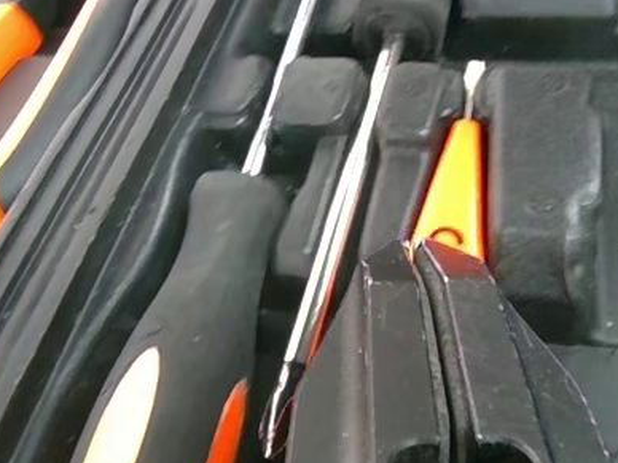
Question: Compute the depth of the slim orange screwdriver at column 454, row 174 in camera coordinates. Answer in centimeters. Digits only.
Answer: 11.3

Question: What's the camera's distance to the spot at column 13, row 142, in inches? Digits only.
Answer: 5.2

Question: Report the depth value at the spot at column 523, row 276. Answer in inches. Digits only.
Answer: 4.0

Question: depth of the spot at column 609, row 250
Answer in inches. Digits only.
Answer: 4.4

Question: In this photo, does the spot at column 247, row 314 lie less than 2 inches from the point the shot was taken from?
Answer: Nope.

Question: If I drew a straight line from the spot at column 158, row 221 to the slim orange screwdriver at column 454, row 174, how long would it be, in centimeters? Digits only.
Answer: 5.6

